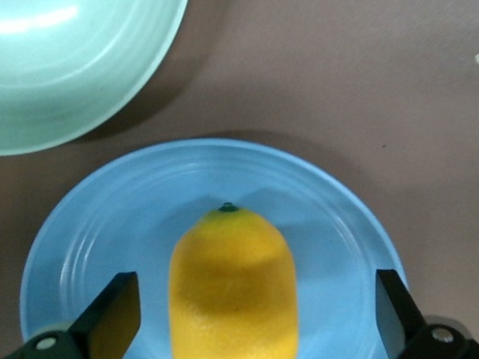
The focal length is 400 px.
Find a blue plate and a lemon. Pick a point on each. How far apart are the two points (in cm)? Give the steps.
Blue plate: pixel (86, 223), depth ~ 20.7 cm
Lemon: pixel (235, 291), depth ~ 16.5 cm
Difference in the image plane ~ 8.5 cm
Depth difference = 20.7 - 16.5 = 4.2 cm
Total distance = sqrt(difference in the image plane**2 + depth difference**2) = sqrt(8.5**2 + 4.2**2) = 9.5 cm
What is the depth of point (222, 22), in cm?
20.2
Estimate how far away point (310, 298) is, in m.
0.221
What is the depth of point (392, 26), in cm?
20.1
